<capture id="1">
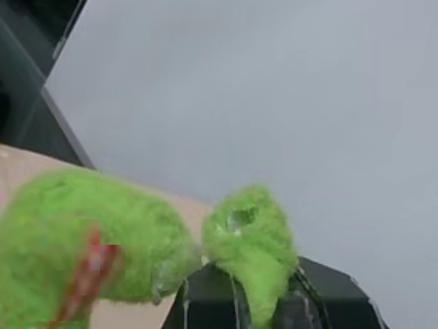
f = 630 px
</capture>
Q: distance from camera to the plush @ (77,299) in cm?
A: Roughly 10.9 cm
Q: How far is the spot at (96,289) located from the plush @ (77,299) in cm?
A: Roughly 0.5 cm
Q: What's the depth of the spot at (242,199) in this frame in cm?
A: Roughly 8.9 cm
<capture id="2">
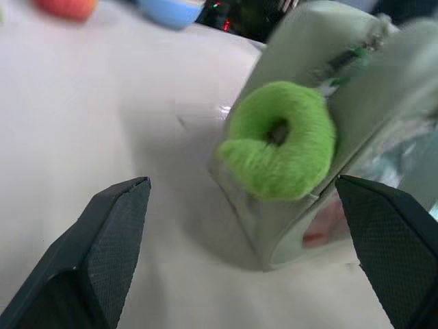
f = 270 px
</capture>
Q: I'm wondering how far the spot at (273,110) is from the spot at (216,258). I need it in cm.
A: Roughly 10.1 cm
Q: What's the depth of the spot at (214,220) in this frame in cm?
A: Roughly 20.1 cm
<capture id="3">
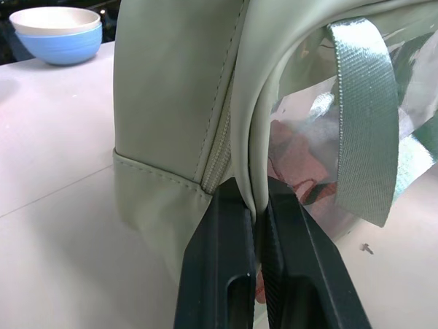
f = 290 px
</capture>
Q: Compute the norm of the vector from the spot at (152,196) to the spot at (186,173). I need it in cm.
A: Roughly 2.9 cm
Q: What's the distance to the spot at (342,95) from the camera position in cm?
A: Roughly 8.3 cm
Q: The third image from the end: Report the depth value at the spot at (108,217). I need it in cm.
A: Roughly 10.6 cm
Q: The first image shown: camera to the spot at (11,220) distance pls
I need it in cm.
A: Roughly 11.2 cm
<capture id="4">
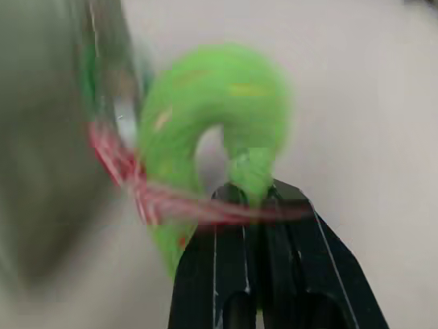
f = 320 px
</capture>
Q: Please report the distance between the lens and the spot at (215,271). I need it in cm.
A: Roughly 6.0 cm
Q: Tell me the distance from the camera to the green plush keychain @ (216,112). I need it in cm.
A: Roughly 7.3 cm
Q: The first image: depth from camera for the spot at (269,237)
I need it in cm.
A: Roughly 8.6 cm
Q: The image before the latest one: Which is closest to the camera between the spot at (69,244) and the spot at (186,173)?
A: The spot at (186,173)
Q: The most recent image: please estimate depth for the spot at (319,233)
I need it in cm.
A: Roughly 6.6 cm
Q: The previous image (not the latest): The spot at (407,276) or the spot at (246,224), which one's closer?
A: The spot at (246,224)
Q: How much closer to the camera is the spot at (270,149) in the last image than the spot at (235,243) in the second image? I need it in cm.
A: 11.4 cm
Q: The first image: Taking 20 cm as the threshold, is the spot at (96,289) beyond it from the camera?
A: No
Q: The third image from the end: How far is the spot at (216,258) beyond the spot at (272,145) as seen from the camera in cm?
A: Roughly 4.6 cm
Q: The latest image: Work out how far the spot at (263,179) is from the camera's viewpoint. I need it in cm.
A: Roughly 7.6 cm
